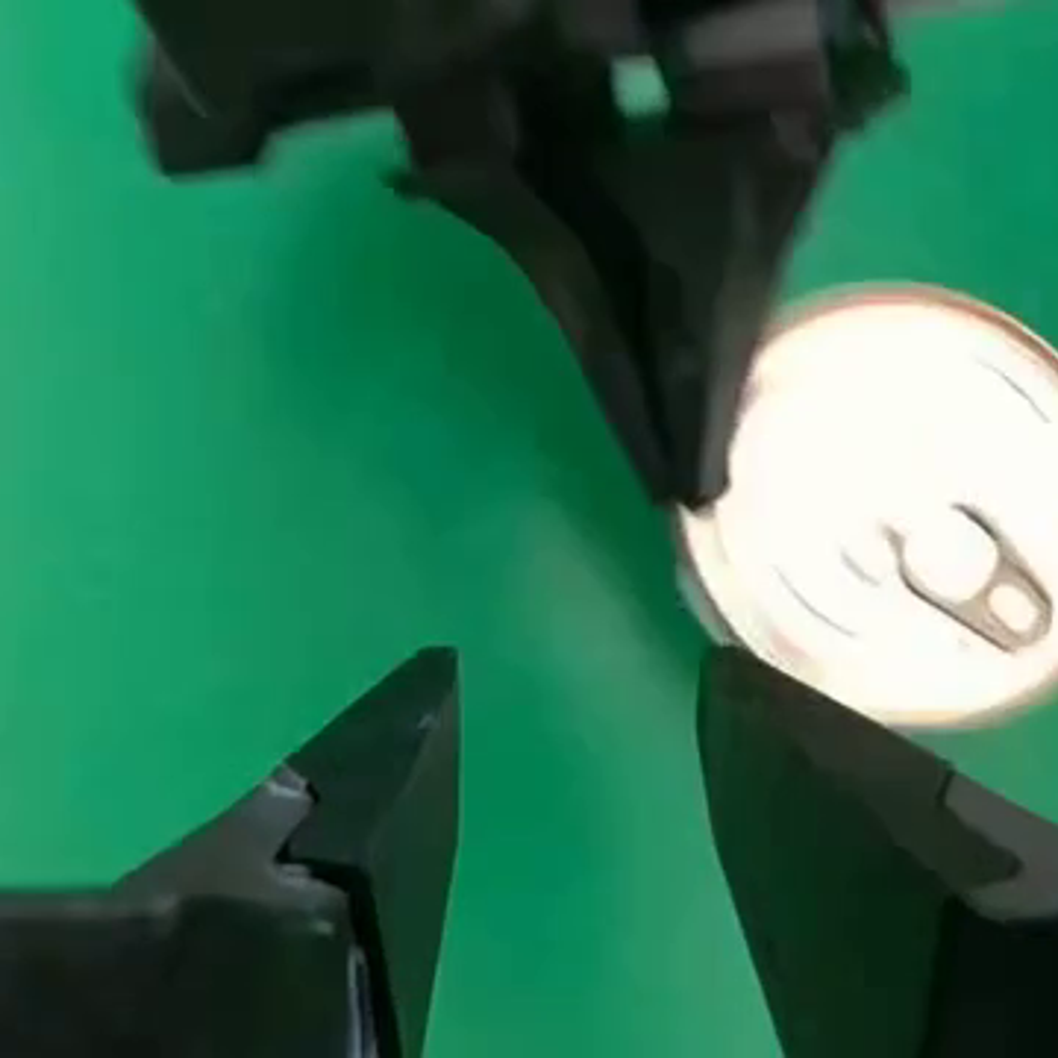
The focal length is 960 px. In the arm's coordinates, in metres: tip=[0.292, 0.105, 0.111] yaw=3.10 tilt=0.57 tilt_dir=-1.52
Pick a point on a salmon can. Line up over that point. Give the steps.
Salmon can: pixel (915, 542)
Where the gripper would land: (566, 708)
Offset right in the image ≈ 0.068 m
Offset up in the image ≈ 0.031 m
Image right, in the arm's axes = (cos(yaw), sin(yaw)) = (cos(3.10), sin(3.10)) = (-0.999, 0.042)
Image up, in the arm's axes = (-sin(yaw), cos(yaw)) = (-0.042, -0.999)
Move = offset right × image right + offset up × image up = 0.068 × (-0.999, 0.042) + 0.031 × (-0.042, -0.999) = (-0.069, -0.028) m
Goal = tip + move = (0.292, 0.105) + (-0.069, -0.028) = (0.223, 0.077) m
Distance to move = √((-0.069)² + (-0.028)²) = 0.074 m
Lined up already (within 0.02 m)? 0.074 ≥ 0.02, so no
